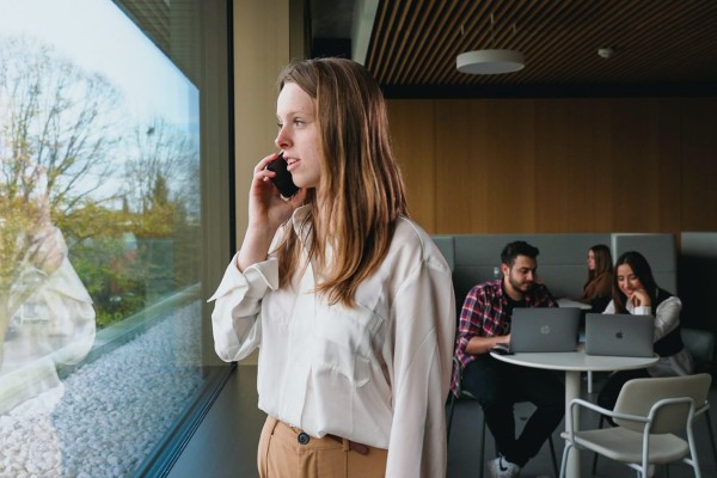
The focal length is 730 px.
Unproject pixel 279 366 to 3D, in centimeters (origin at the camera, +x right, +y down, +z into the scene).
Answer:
(-15, 24, 140)

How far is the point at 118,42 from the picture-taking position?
3037 mm

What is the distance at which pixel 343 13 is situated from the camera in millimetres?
10398

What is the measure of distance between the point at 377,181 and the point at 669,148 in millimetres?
10944

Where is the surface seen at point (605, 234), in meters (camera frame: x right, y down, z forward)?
(2.78, -0.05, 8.26)

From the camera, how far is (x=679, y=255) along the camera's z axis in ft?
32.0

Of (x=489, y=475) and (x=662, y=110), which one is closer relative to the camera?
(x=489, y=475)

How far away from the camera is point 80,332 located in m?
2.40

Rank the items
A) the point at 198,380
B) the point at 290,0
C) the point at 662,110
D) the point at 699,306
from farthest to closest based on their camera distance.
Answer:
the point at 662,110 > the point at 699,306 > the point at 290,0 > the point at 198,380

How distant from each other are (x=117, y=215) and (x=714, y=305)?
786 centimetres

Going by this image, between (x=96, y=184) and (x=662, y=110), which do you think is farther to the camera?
(x=662, y=110)

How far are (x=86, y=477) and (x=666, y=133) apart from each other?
10545 millimetres

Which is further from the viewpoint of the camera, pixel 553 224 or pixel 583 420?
pixel 553 224

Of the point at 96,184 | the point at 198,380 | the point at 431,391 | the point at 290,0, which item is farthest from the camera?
the point at 290,0

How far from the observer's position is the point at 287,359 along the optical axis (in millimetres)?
1386

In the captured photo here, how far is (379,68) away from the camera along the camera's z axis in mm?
9758

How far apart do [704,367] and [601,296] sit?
1189mm

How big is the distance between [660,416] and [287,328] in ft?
8.12

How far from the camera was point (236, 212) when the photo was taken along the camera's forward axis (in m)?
6.36

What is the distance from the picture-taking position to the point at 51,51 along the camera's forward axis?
88.0 inches

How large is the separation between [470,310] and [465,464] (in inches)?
38.5

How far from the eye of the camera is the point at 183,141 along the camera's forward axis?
181 inches

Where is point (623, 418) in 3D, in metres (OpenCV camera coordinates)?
(1.20, 0.82, 3.32)
